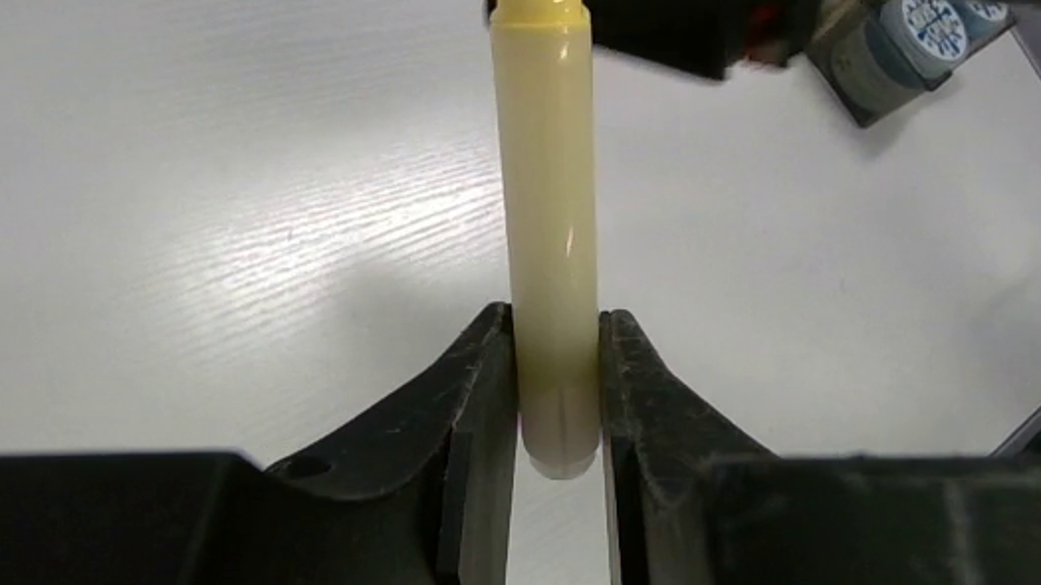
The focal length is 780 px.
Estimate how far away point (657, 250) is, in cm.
43.7
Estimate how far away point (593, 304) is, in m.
0.125
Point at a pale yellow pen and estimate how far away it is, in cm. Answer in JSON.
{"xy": [542, 48], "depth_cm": 10.3}
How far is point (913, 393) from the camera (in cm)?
48.7
